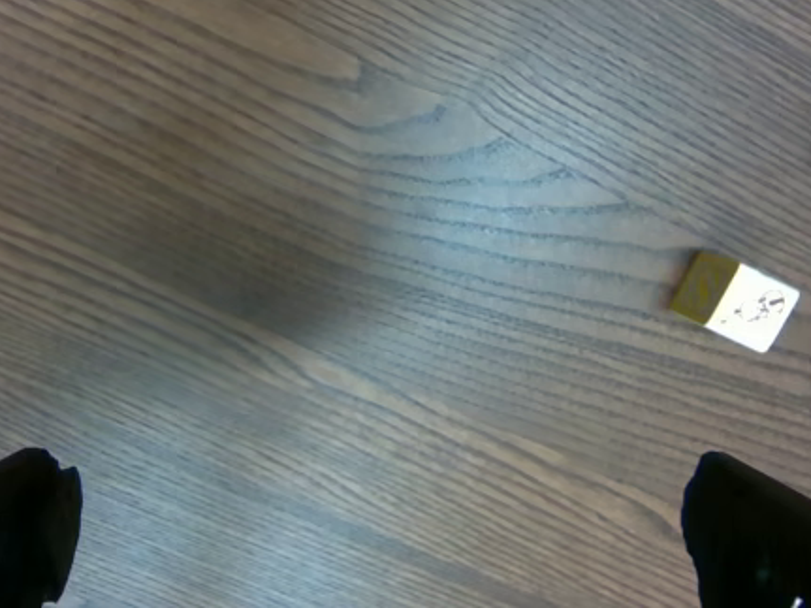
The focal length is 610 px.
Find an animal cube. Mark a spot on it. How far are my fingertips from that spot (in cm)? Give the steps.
Where the fingertips would meet: at (352, 487), depth ≈ 9.5 cm
Animal cube: at (731, 298), depth ≈ 25.1 cm
Ahead = object depth − fingertip depth = 25.1 − 9.5 = 15.6 cm
Right of the fingertips ≈ 15.5 cm
Down from the fingertips ≈ -2.2 cm
Total distance = √(ahead² + right² + down²) = √(15.6² + 15.5² + (-2.2)²) = 22.1 cm
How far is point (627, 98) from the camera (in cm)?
26.4
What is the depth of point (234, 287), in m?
0.269
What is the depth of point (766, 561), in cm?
7.2
